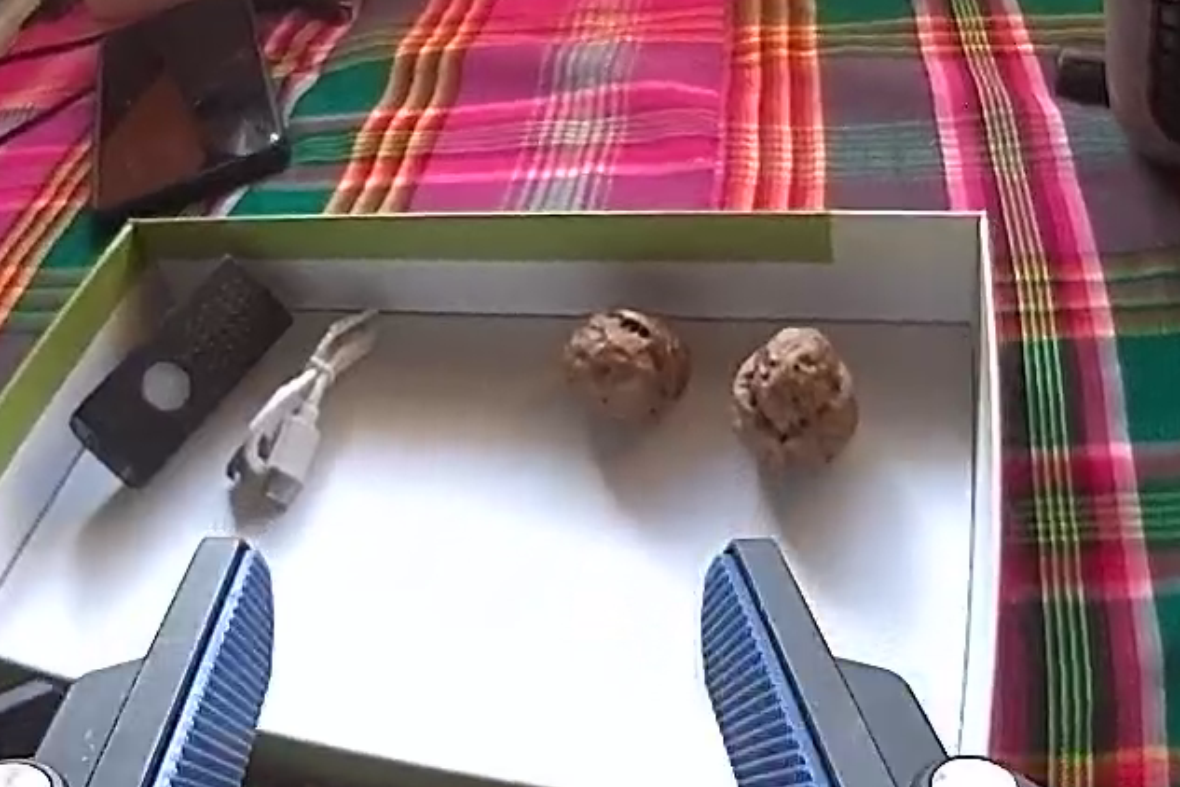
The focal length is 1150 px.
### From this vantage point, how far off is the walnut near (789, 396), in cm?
Approximately 23.5 cm

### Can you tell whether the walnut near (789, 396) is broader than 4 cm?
No

